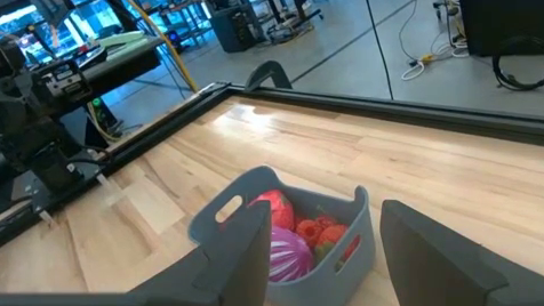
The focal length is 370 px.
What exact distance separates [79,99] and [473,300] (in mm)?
619

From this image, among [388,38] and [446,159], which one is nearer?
[446,159]

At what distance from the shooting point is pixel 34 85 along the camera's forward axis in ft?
1.701

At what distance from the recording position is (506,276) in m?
0.060

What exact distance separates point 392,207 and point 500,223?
0.231 meters

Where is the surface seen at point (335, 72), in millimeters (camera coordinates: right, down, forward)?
(512, -645, 2935)

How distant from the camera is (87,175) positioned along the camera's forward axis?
0.706m

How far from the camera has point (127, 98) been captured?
4.987 metres

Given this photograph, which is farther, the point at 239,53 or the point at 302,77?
the point at 239,53

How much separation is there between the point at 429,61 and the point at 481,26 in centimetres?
39.6

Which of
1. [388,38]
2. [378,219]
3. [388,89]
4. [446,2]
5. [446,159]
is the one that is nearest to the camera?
[378,219]

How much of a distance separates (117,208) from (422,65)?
7.680 feet

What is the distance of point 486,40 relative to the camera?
7.065 ft

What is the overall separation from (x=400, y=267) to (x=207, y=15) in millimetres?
5210

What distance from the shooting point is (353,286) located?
0.272 m

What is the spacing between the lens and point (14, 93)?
0.514m

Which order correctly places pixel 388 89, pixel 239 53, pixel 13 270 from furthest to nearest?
pixel 239 53 > pixel 388 89 > pixel 13 270

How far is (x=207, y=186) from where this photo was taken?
1.721ft

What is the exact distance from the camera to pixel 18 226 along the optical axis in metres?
0.670

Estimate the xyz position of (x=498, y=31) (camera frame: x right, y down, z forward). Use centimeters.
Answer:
(133.4, -71.6, 206.9)

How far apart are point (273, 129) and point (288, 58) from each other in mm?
3274

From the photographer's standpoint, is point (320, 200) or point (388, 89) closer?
point (320, 200)

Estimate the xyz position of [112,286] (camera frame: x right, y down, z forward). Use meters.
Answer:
(-0.176, 0.148, 0.424)
